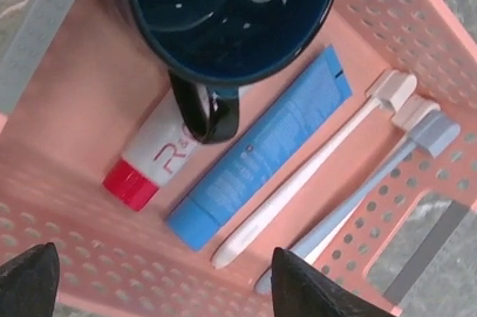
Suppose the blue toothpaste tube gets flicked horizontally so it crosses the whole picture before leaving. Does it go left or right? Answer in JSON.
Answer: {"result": "left"}
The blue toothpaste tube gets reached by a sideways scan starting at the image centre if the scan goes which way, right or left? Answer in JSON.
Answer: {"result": "right"}
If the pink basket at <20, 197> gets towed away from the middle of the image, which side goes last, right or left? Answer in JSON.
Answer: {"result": "right"}
